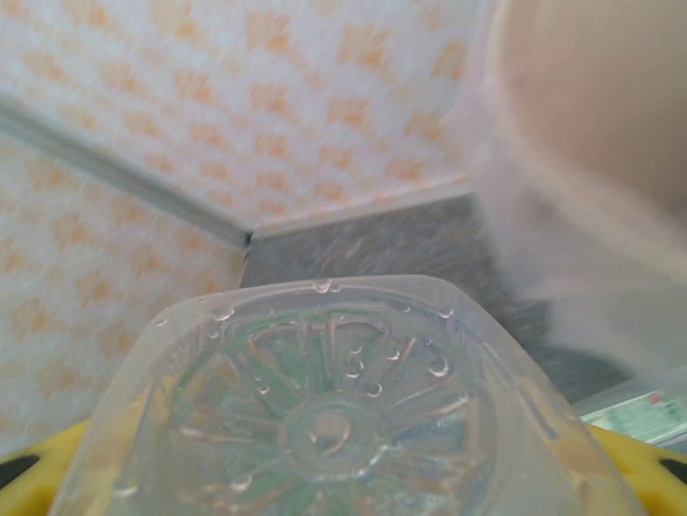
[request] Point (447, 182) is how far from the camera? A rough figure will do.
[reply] About 57 cm
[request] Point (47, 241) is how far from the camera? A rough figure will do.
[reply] About 63 cm
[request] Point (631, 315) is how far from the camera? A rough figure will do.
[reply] About 14 cm
